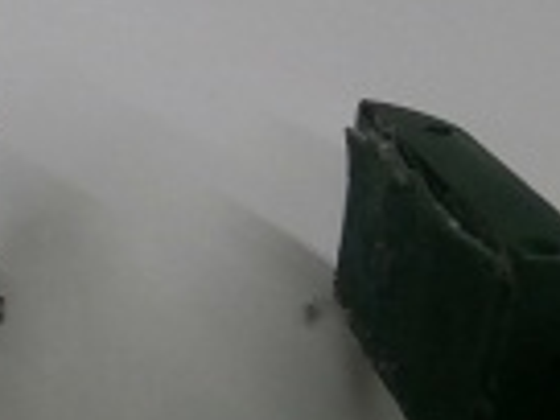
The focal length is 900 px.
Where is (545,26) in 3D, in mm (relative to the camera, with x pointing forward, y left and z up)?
(155, -42, 30)

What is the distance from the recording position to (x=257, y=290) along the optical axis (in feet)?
0.377

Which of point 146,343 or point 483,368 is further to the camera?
point 146,343

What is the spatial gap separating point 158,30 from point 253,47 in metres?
0.015

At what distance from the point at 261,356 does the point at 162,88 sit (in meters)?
0.047

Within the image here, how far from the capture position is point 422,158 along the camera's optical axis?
88mm

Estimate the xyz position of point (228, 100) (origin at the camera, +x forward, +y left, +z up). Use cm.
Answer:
(13.5, 0.8, 1.6)

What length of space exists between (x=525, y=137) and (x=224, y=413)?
6.3cm

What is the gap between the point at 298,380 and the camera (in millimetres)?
101

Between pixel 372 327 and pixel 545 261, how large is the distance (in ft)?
0.083

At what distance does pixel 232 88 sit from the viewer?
13.6 cm

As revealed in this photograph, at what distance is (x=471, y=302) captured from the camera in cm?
7.8

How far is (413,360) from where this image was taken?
0.087 metres

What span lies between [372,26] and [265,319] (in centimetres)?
6.1

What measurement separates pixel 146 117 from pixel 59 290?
0.031 metres

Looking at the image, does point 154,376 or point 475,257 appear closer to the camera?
point 475,257

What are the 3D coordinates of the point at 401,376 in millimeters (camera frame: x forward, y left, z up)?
(89, -11, -15)

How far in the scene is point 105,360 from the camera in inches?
4.20

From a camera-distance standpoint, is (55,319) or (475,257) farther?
(55,319)

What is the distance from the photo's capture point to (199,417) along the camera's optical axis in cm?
10.5

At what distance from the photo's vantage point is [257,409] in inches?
4.22
